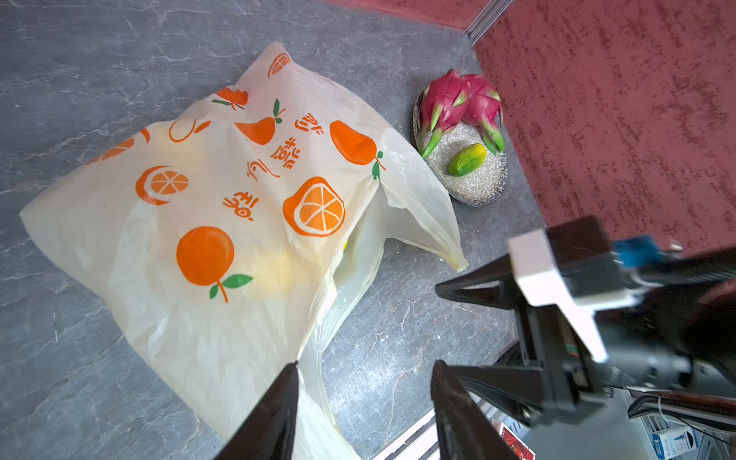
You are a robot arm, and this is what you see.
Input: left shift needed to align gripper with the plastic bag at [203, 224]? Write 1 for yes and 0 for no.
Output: 1
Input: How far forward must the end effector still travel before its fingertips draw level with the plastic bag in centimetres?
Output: around 12.2 cm
